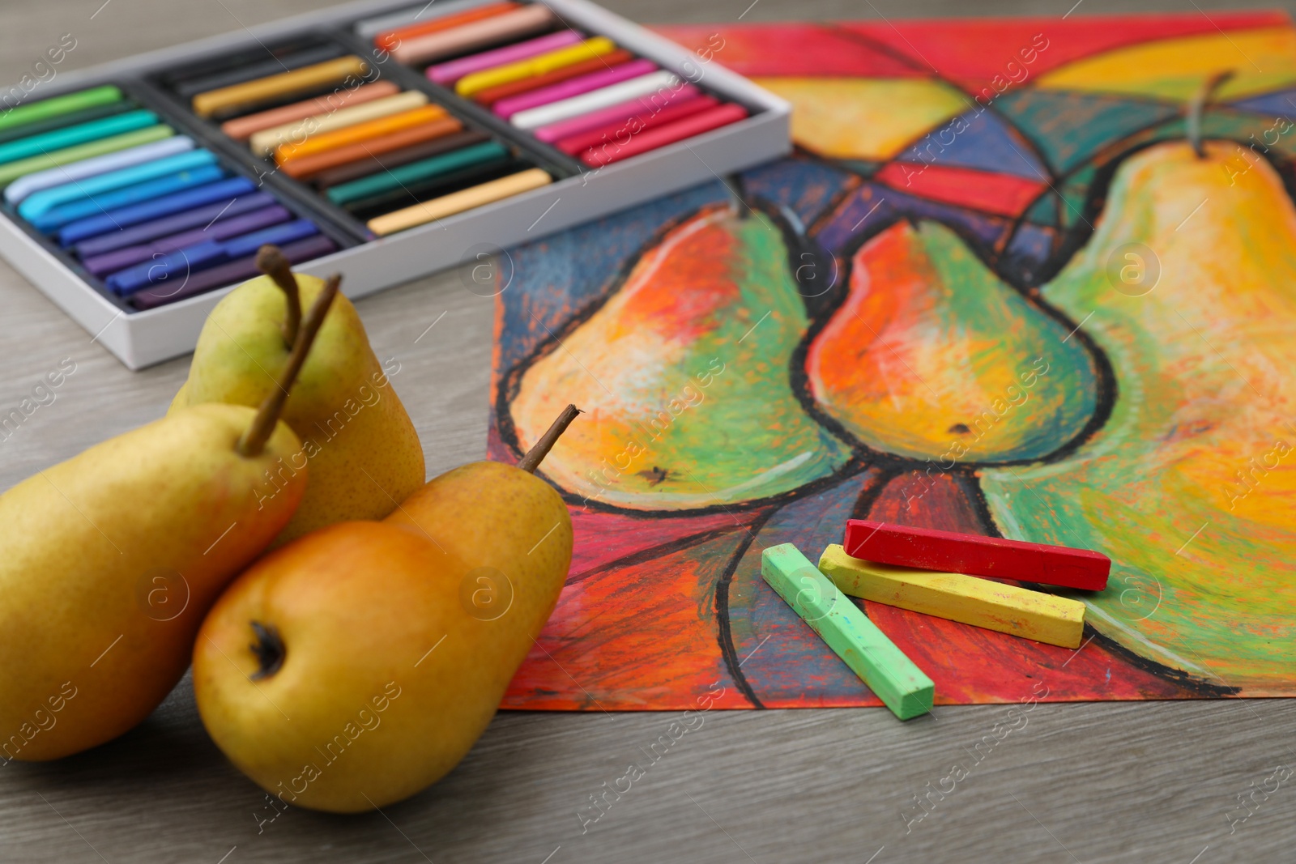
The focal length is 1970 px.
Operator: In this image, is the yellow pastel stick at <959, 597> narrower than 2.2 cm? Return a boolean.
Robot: true
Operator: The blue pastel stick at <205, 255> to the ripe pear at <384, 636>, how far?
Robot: They're about 22.0 cm apart.
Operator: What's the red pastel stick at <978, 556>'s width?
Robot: Probably around 0.9 cm.
